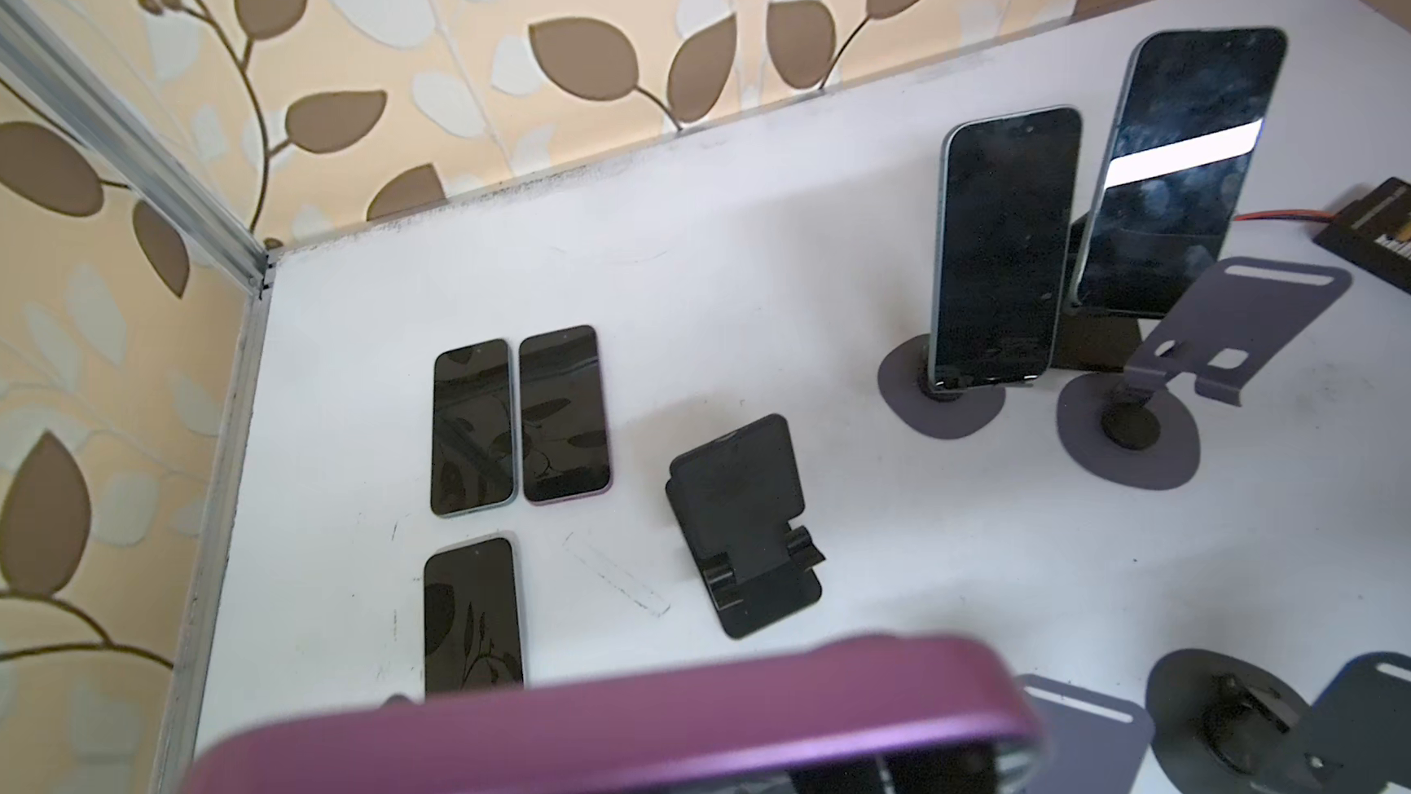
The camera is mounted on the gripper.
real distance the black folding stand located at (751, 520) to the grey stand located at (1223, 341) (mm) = 286
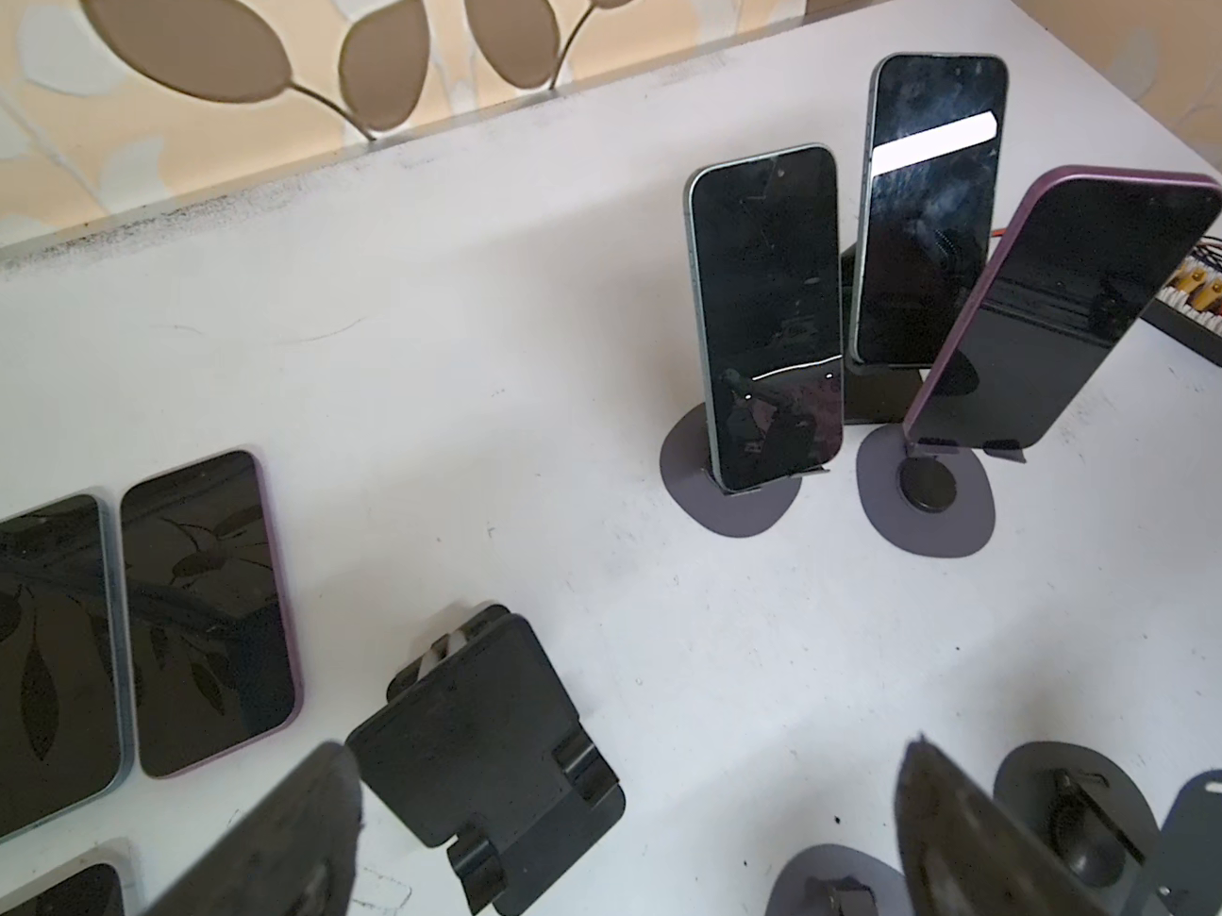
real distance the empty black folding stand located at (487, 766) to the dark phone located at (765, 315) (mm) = 209
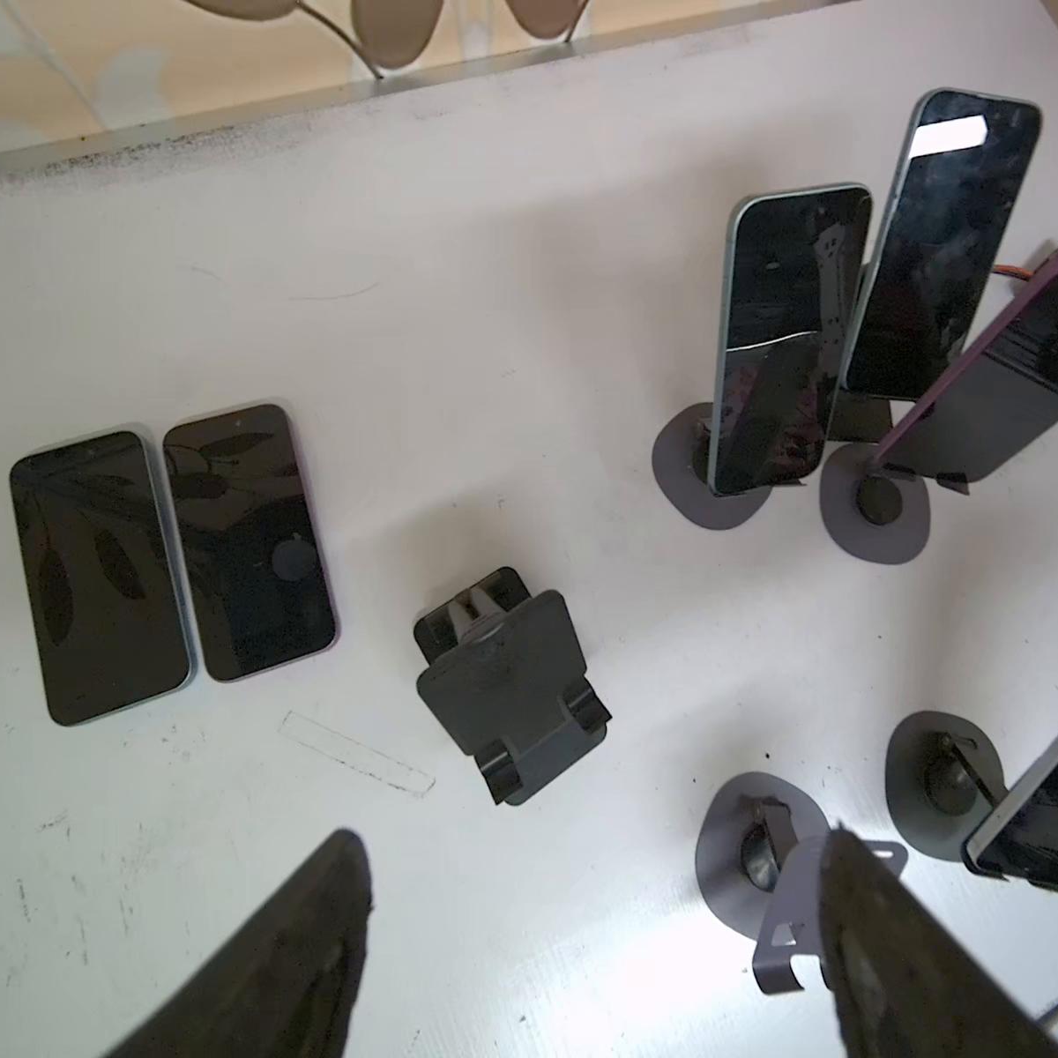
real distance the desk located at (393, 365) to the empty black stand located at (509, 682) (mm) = 231
